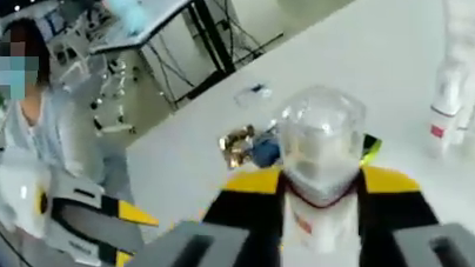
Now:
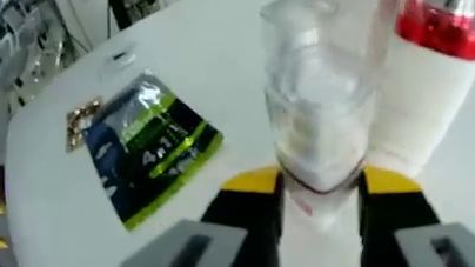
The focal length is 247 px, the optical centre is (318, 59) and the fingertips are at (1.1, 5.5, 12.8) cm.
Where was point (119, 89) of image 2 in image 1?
[273, 116]
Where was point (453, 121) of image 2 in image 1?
out of view
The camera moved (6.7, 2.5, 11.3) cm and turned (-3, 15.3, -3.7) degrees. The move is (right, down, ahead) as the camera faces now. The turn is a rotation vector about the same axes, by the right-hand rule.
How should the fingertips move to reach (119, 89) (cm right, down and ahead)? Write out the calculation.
In image 1: (273, 116)
Lens distortion: too large to triangulate
Depth by eye ≈ 22.1 cm
Right of the camera ≈ -23.8 cm
Down from the camera ≈ 3.7 cm
From the fingertips = (right, down, depth) - fingertips = (-23.8, 3.7, 22.1) - (1.1, 5.5, 12.8) = (-24.9, -1.8, 9.3) cm
Between the fingers? no
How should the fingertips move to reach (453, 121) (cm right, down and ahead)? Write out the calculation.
In image 1: out of view, so can't triangulate
Depth by eye ≈ 19.6 cm
Right of the camera ≈ 12.2 cm
Down from the camera ≈ 5.7 cm
From the fingertips = (right, down, depth) - fingertips = (12.2, 5.7, 19.6) - (1.1, 5.5, 12.8) = (11.1, 0.2, 6.8) cm
Between the fingers? no
